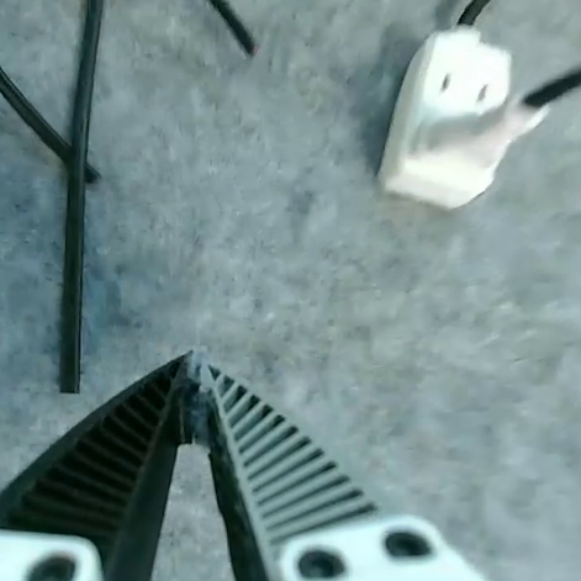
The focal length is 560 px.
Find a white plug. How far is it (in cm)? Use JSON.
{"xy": [455, 122], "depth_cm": 20.0}
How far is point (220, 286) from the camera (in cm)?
22.2
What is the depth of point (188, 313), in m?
0.222
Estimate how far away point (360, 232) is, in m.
0.212
